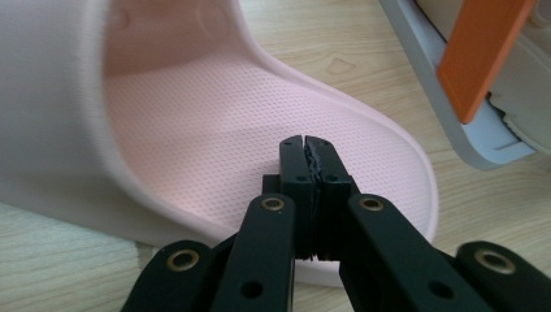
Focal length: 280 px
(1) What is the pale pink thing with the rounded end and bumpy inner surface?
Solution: It is a slip-on slipper.
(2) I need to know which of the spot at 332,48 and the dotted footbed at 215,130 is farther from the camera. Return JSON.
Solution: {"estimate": "spot at 332,48"}
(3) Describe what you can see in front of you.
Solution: My black gripper reaches in from the bottom of the view, with its fingers together over a light-coloured slide. Behind them is a wood-grain surface, and at the top right there is a partly visible grey-blue and white item with a flat orange piece.
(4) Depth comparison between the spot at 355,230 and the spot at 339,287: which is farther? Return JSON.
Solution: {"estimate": "spot at 339,287"}
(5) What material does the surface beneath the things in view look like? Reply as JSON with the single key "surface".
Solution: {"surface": "light wood grain"}
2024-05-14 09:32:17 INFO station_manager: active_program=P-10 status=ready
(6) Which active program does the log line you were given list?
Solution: The active program listed is P-10.
